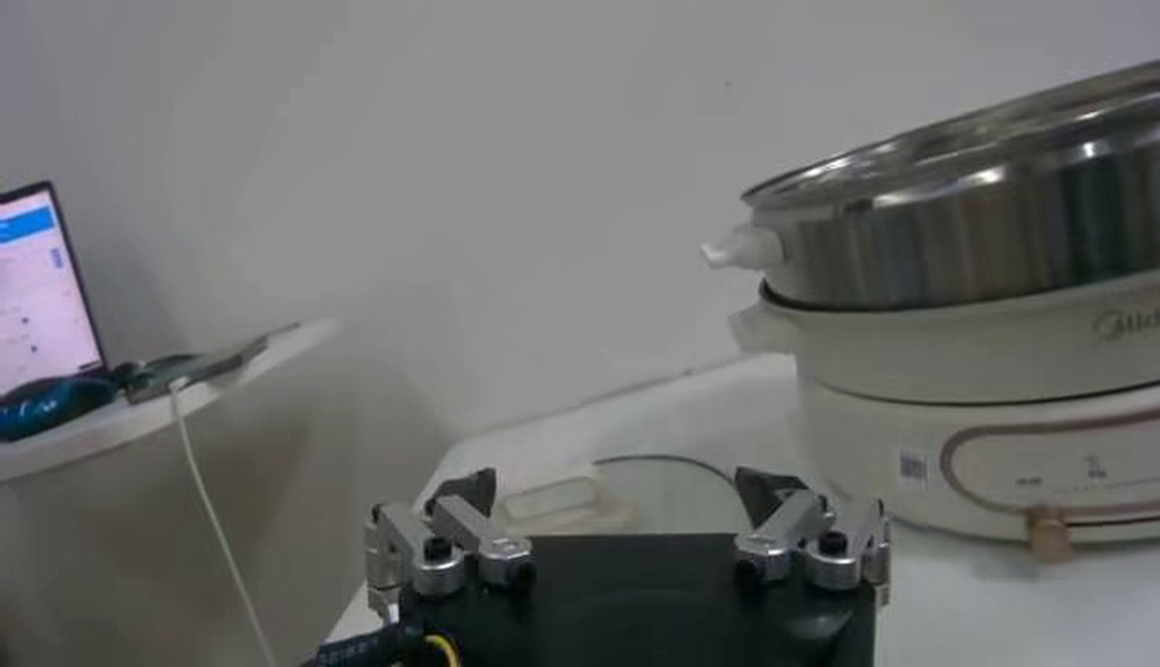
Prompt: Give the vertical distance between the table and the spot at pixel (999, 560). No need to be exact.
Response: Its height is 0 centimeters.

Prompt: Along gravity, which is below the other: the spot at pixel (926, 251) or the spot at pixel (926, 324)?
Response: It's the spot at pixel (926, 324).

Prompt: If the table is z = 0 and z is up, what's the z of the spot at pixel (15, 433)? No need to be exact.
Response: Its height is 21 centimeters.

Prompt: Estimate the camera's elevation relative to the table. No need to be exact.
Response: The camera is at 25 centimeters.

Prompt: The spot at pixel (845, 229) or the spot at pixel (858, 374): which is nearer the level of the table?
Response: The spot at pixel (858, 374) is lower.

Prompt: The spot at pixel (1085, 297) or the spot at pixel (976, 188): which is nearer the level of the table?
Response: It's the spot at pixel (1085, 297).

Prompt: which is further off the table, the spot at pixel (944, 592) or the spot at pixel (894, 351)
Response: The spot at pixel (894, 351) is higher.

